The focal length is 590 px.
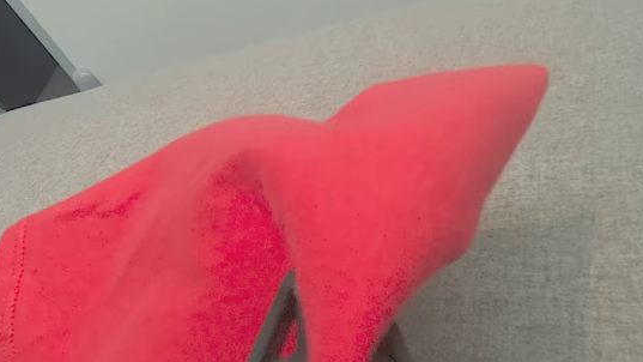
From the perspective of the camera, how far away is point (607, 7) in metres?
0.288

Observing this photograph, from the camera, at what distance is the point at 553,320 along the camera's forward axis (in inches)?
7.07

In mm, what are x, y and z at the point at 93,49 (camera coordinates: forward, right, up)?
(909, -344, 197)

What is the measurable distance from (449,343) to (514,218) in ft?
0.182

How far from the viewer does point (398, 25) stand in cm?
35.0

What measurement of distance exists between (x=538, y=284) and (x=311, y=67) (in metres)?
0.203

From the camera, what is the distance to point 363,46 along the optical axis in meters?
0.348

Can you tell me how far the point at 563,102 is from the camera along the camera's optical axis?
0.253 meters

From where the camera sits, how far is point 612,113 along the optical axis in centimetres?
23.5

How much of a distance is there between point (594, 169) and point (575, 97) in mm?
47

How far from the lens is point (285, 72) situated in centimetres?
36.0

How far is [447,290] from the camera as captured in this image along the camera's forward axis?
0.206m

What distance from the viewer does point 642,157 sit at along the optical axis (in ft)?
0.692

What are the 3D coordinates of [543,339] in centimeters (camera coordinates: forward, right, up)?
(17.6, 6.7, -4.8)

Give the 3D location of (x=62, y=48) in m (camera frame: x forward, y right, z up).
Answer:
(0.916, -0.395, 0.200)
